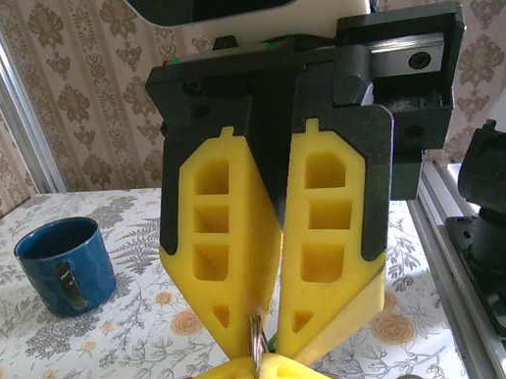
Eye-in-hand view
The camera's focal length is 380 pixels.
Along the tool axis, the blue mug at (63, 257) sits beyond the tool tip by 26.5 centimetres.
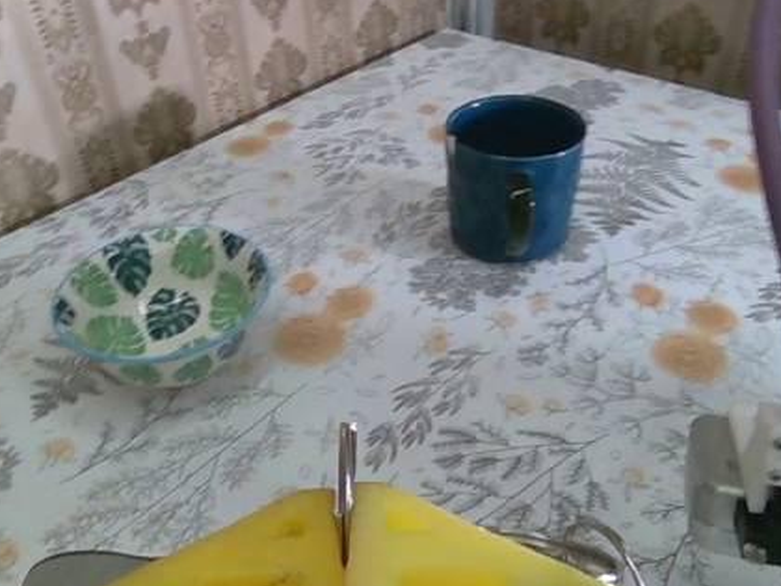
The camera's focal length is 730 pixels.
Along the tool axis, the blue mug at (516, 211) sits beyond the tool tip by 32.3 centimetres.
